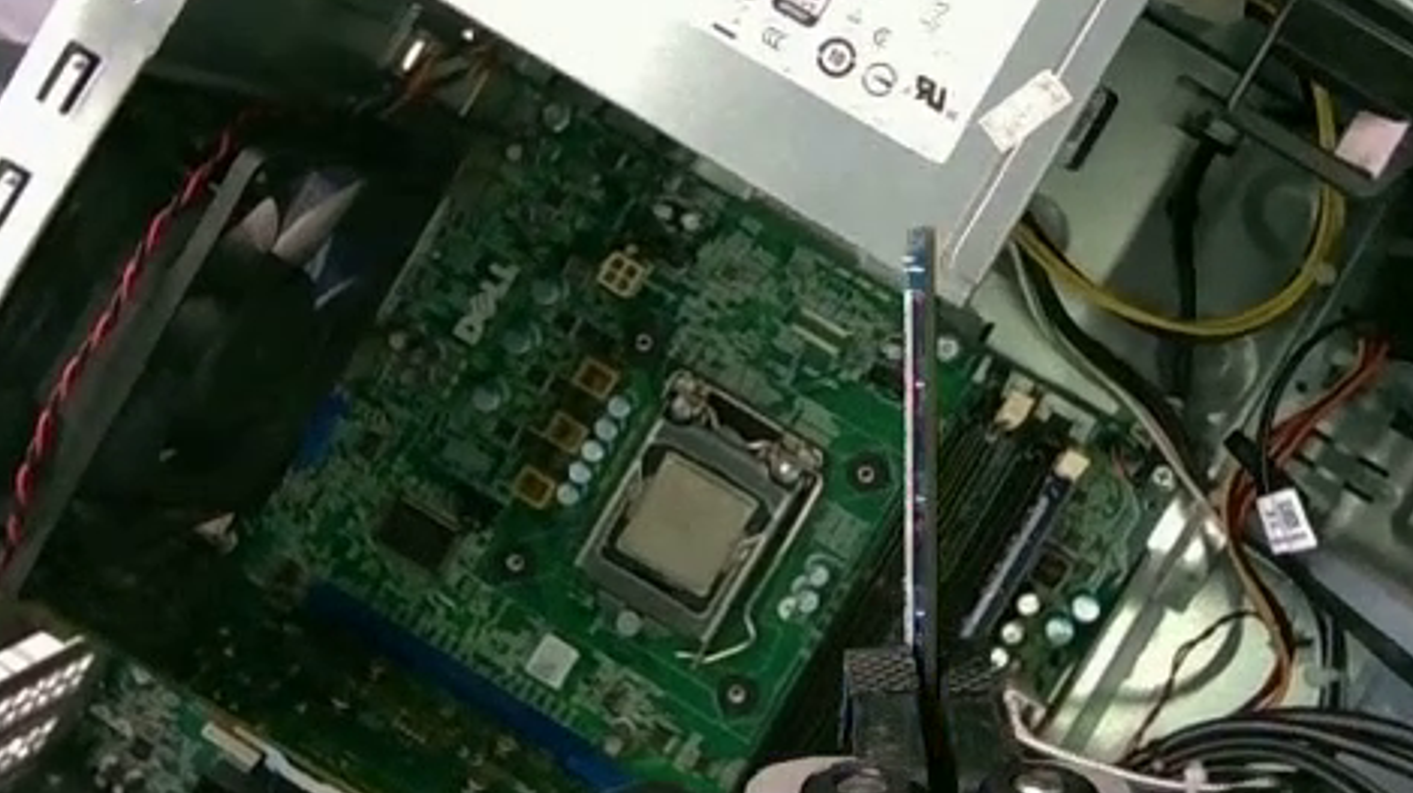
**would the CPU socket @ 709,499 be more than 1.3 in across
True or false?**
true

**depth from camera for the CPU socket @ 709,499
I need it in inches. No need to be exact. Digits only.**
13

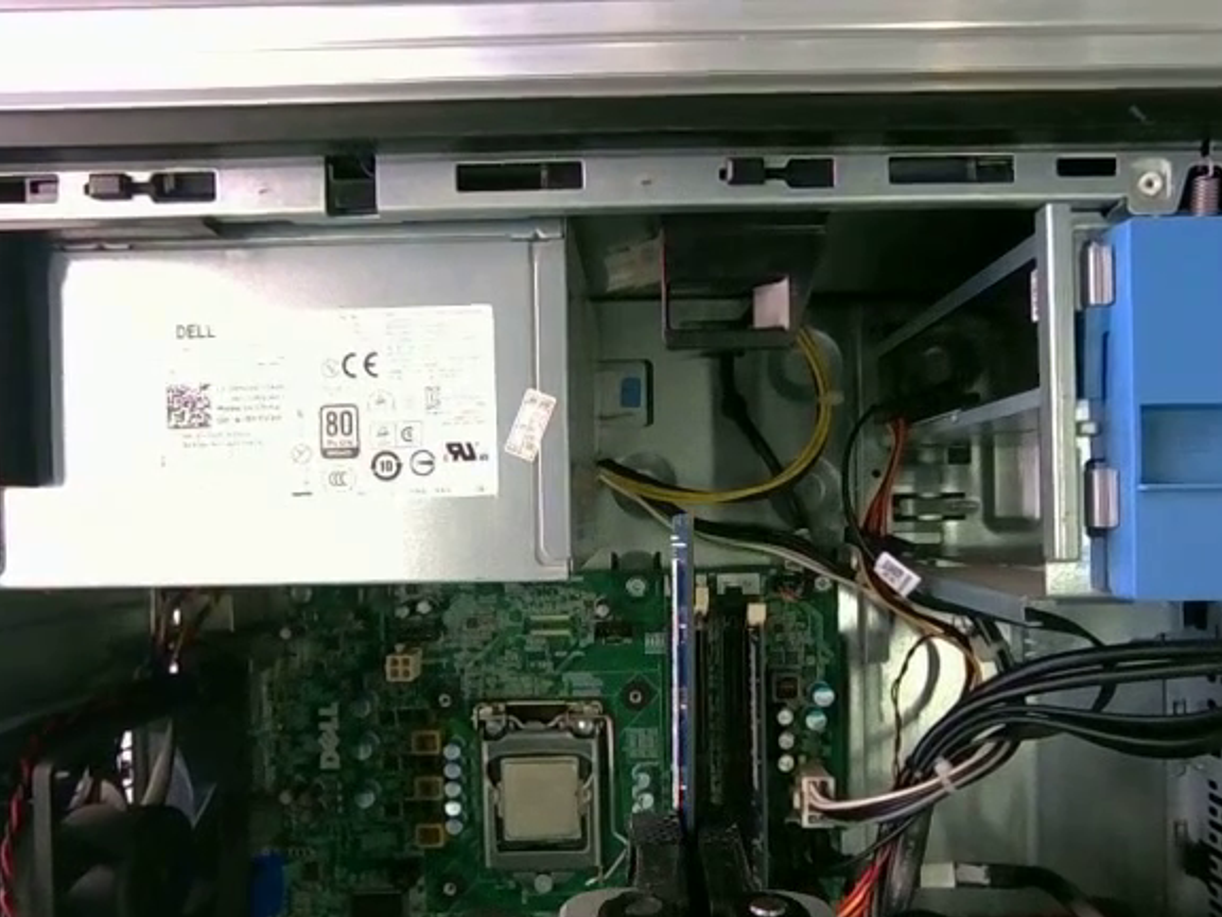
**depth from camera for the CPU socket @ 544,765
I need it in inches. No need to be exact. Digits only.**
13

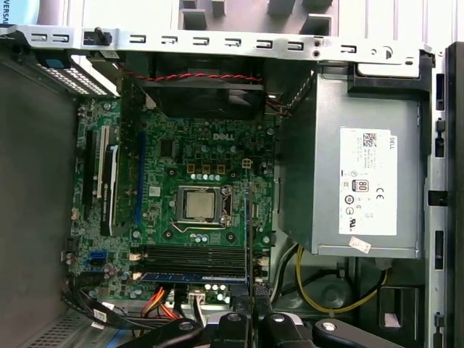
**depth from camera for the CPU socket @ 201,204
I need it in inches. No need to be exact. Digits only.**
14

